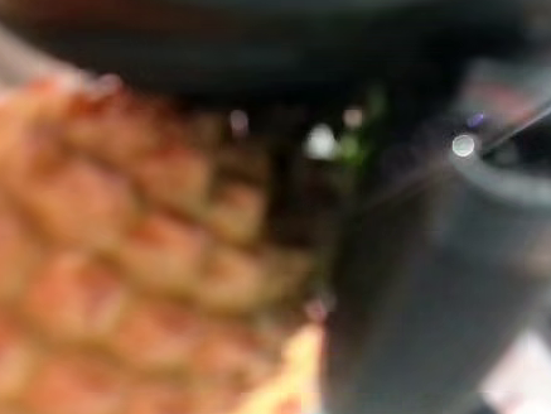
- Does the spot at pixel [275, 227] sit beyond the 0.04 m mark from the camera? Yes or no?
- yes
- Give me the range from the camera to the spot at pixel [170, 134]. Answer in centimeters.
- approx. 6.7 cm
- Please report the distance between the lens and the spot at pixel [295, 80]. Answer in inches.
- approx. 2.4 in
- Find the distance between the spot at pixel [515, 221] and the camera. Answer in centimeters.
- approx. 4.4 cm
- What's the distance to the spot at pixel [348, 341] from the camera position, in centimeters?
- approx. 6.3 cm
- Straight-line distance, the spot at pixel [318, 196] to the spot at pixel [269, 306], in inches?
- approx. 0.9 in
